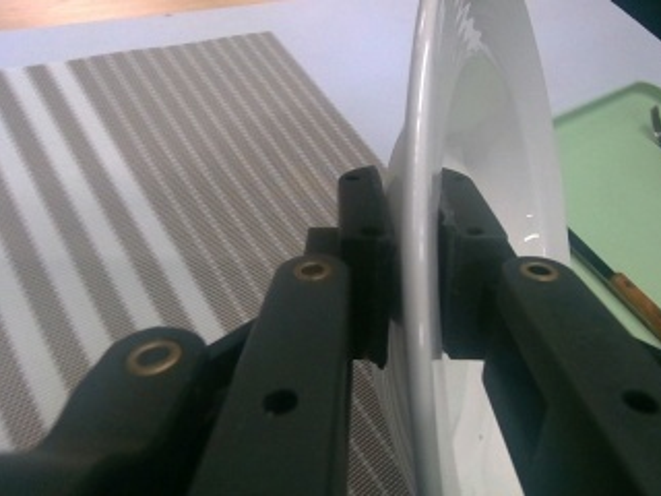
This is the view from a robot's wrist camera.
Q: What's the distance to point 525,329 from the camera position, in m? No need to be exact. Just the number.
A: 0.07
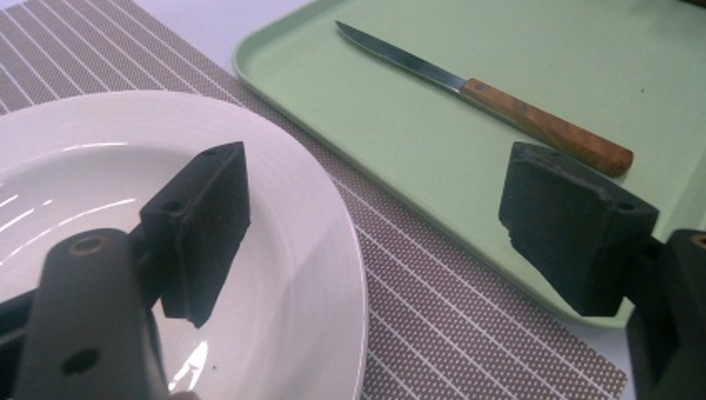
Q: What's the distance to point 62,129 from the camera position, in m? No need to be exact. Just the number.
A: 0.17
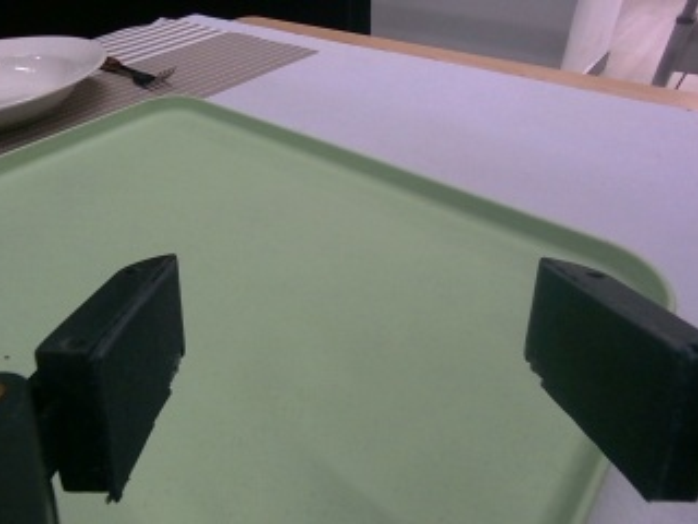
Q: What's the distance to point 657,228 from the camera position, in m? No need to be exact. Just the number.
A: 0.27
